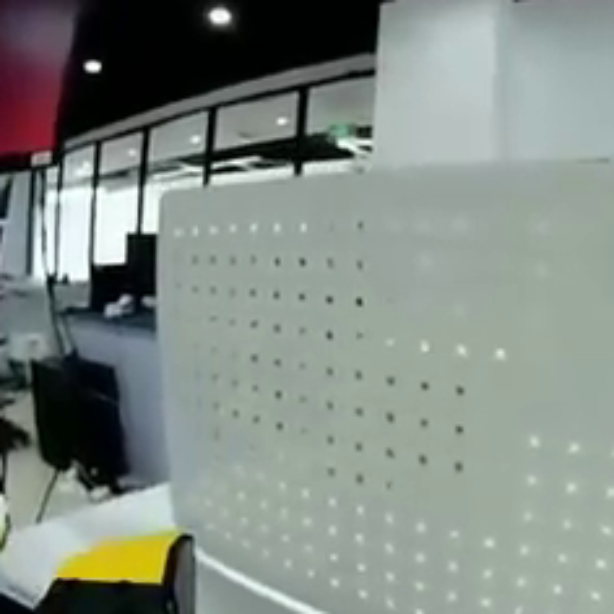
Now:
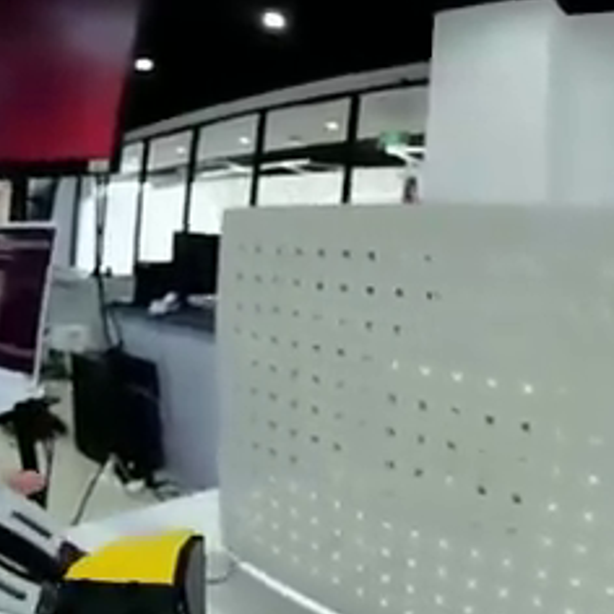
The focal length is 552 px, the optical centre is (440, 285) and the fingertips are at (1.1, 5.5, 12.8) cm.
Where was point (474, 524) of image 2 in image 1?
[421, 496]
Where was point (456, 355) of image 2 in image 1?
[403, 324]
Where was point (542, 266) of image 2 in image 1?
[474, 226]
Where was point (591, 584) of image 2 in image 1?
[541, 551]
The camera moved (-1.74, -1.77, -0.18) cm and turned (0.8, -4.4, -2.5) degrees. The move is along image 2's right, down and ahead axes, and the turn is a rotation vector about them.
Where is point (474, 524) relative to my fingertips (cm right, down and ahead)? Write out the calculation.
In image 1: (421, 496)
Lens distortion: too large to triangulate
Depth ≈ 36.1 cm
Right of the camera ≈ 2.4 cm
Down from the camera ≈ 16.8 cm
Offset = (right, down, depth) - fingertips = (2.4, 16.8, 36.1) - (1.1, 5.5, 12.8) = (1.3, 11.3, 23.3) cm
Would the fingertips close on that exact spot? no
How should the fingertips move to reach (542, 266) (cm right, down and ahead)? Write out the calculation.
In image 1: (474, 226)
Lens distortion: small
Without the rotation = (474, 226) rotated by (-0.8, 4.4, 2.5) degrees = (519, 236)
Shift in y = 236 - 266 = -30 px
Pixels from centre = 236 - 285 = -49 px
Depth = (focal length * move down - pixels from centre * move ahead) / shift = (552 * (-1.77) - (-49) * (-0.18)) / (-30) = (-977.04 - 8.82) / (-30) = -985.86 / (-30) = 32.9 cm
Right of the camera = (x - centre x) * depth / focal length = (542 - 440) * 32.9 / 552 = 6.1 cm
Down from the camera = (y - centre y) * depth / focal length = (266 - 285) * 32.9 / 552 = -1.1 cm
Offset = (right, down, depth) - fingertips = (6.1, -1.1, 32.9) - (1.1, 5.5, 12.8) = (5.0, -6.6, 20.1) cm
Would the fingertips close on that exact spot? no
